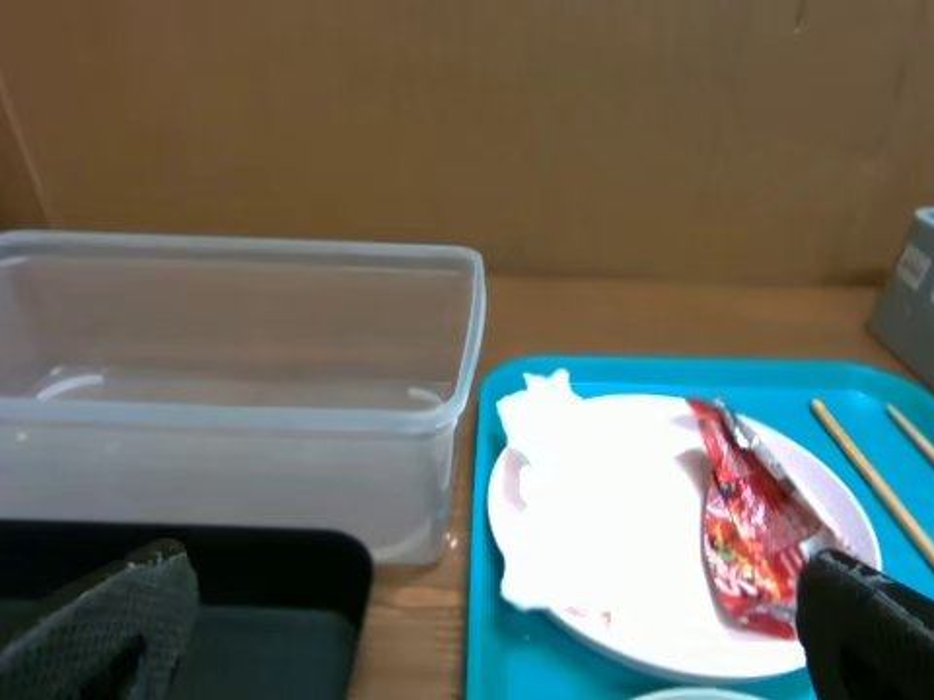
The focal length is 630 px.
The gap from the gripper tips to the white plate @ (674, 640) is around 20.5 centimetres.
The distance separating the teal tray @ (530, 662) from the fingertips is 19.2 centimetres.
